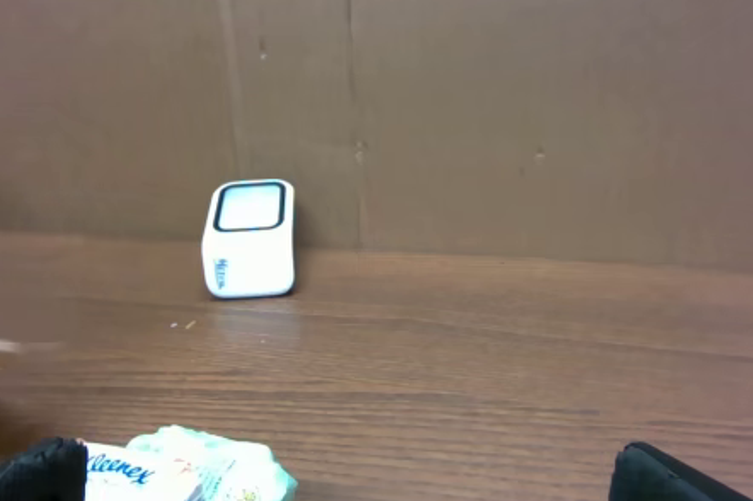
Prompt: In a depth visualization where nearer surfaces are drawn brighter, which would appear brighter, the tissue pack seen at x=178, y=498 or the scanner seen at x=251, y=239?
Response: The tissue pack

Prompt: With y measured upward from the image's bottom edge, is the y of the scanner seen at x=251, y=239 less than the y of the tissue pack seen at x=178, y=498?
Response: No

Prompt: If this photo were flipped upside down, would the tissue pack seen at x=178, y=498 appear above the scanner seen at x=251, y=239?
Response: Yes

